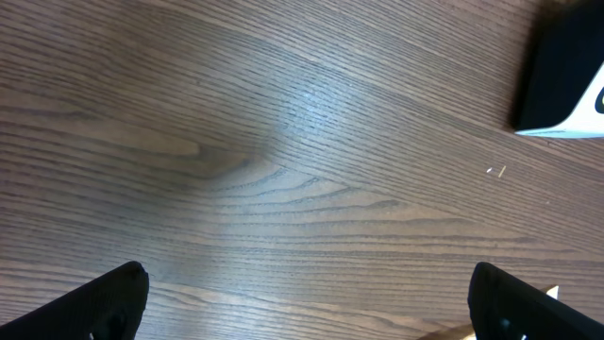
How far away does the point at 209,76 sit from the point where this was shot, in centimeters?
23.0 cm from the camera.
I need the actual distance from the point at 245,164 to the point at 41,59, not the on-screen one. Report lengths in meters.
Just about 0.154 m.
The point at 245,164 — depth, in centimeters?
Around 25.2 cm.
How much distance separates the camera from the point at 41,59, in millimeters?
It's about 203 mm away.
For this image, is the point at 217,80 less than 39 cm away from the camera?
Yes
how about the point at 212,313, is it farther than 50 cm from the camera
No
